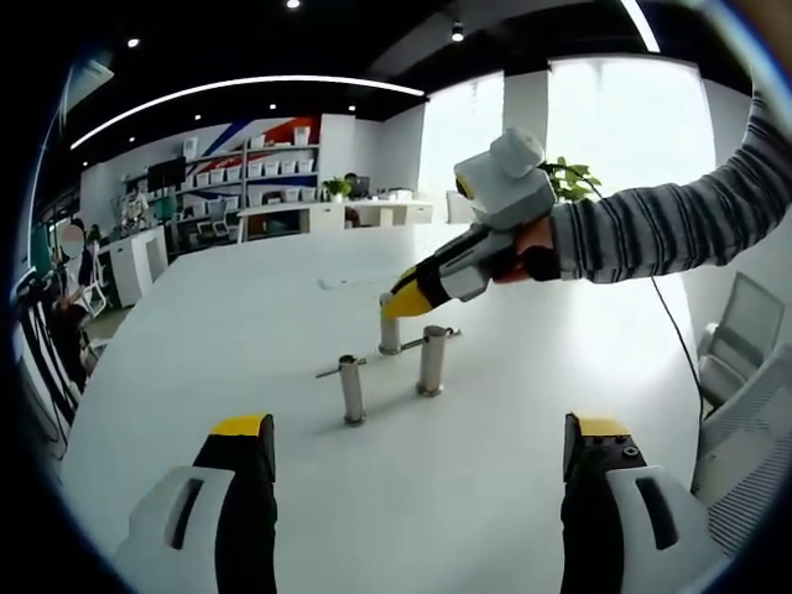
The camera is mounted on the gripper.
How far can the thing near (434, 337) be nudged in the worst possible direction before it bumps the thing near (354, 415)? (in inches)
2
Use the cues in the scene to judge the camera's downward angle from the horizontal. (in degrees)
24
